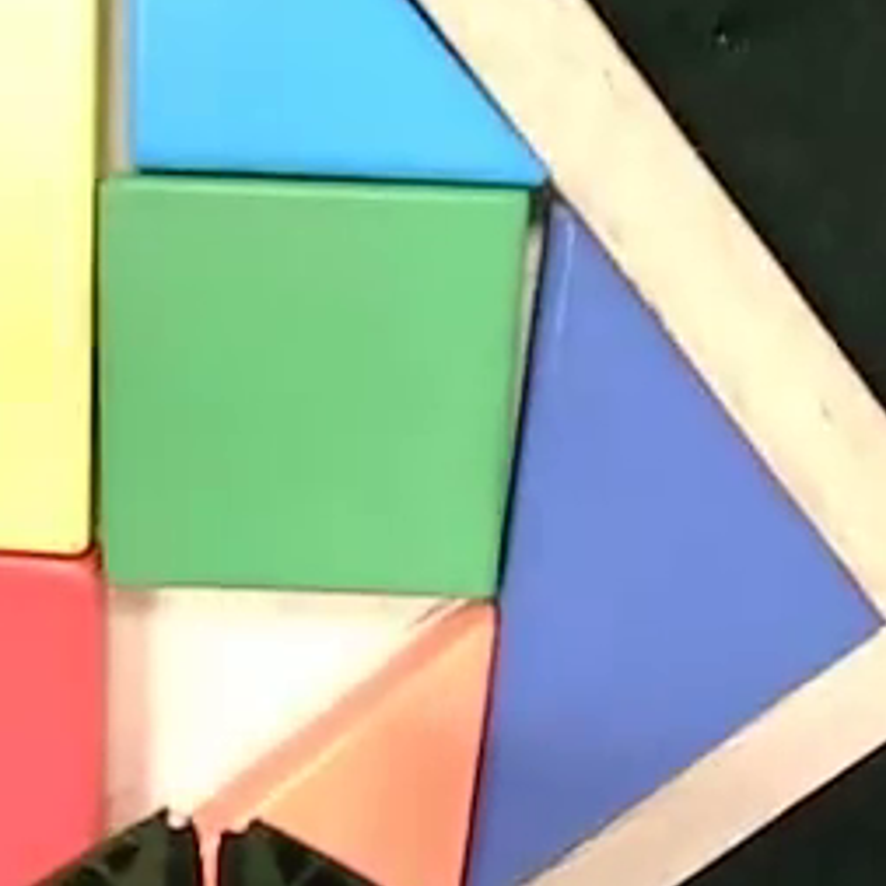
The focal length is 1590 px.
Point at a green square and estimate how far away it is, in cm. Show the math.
Location: (306, 334)
Edge pixels: (100, 378), (513, 392)
Size in the image = √((513 − 100)² + (392 − 378)²) = 413 px
Real size ≈ 3.6 cm
Distance from the camera = focal length × real size / size in the image = 1590 × 3.6 / 413 = 13.9 cm
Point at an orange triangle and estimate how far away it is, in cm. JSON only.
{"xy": [376, 786], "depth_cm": 15.1}
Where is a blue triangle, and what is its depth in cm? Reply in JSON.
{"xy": [281, 54], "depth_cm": 13.0}
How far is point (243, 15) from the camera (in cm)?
12.9
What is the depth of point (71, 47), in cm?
13.0
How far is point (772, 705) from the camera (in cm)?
14.7
